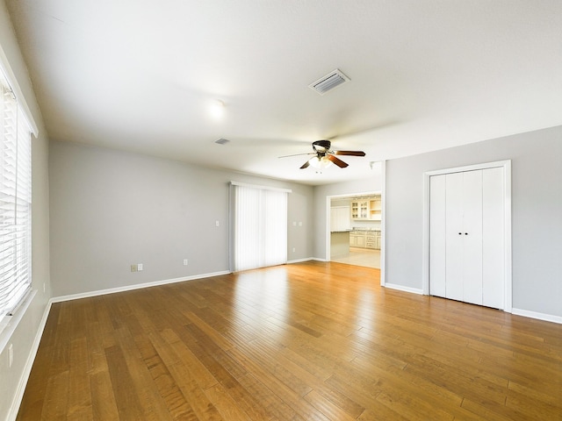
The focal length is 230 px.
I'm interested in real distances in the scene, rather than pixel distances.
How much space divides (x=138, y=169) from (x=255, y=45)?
12.0 feet

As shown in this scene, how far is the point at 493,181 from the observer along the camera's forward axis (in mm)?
3404

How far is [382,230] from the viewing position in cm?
452

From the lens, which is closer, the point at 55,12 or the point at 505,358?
the point at 55,12

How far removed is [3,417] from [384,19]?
3231 mm

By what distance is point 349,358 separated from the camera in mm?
2113

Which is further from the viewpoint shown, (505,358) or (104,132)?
(104,132)

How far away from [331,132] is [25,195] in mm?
3342

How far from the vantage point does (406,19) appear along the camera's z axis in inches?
54.7

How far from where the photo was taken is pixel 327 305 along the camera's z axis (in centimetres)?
342

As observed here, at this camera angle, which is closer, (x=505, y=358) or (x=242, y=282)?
(x=505, y=358)

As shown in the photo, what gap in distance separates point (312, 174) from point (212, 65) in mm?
4292

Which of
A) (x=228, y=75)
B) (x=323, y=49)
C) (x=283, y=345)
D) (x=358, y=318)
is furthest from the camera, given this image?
(x=358, y=318)

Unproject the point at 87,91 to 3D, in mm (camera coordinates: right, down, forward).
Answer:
(-1865, -1146, 2193)

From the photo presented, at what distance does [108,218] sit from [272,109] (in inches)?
137

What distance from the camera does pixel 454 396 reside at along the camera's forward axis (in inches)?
65.2

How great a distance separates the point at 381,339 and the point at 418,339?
0.40m

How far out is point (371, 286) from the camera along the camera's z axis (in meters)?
4.44

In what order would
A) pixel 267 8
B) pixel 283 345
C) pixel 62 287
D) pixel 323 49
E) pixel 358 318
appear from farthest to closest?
pixel 62 287, pixel 358 318, pixel 283 345, pixel 323 49, pixel 267 8

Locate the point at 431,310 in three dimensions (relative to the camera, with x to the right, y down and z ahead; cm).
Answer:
(217, 144, 329)

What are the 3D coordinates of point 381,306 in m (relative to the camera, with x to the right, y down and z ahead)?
(1.50, 1.43, 3.39)

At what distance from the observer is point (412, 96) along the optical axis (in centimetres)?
224

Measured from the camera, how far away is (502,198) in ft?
10.9
